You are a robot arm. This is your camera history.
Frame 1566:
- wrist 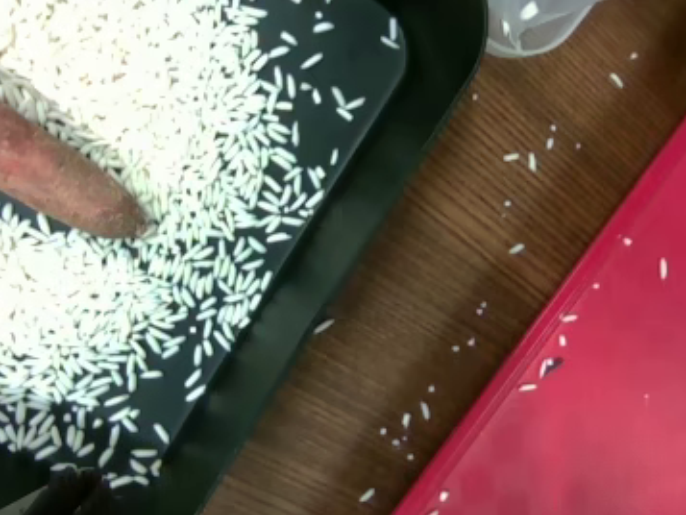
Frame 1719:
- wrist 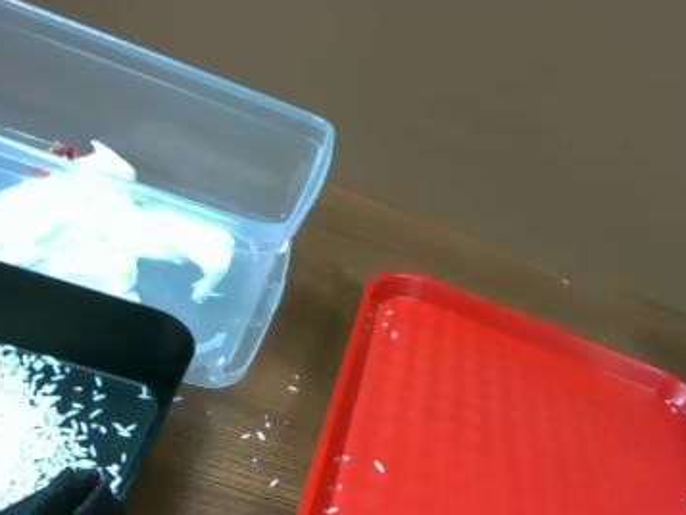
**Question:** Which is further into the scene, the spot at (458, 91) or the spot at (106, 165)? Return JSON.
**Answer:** {"estimate": "spot at (458, 91)"}

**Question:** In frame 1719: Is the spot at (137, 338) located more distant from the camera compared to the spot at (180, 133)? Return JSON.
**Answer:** {"estimate": false}

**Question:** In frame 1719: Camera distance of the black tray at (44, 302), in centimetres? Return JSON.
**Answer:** {"estimate_cm": 30.8}

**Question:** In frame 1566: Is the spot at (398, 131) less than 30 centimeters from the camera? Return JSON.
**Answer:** {"estimate": true}

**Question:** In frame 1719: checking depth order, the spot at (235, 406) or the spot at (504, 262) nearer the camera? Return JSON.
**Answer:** {"estimate": "spot at (235, 406)"}

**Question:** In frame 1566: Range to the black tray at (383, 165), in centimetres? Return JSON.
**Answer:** {"estimate_cm": 17.6}

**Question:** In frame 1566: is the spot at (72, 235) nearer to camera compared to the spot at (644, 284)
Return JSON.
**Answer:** {"estimate": true}

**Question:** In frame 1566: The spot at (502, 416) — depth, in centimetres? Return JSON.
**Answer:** {"estimate_cm": 20.9}

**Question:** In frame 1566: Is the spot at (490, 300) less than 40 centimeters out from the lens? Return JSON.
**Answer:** {"estimate": true}

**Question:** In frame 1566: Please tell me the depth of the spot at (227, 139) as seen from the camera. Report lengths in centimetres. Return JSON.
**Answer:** {"estimate_cm": 18.5}

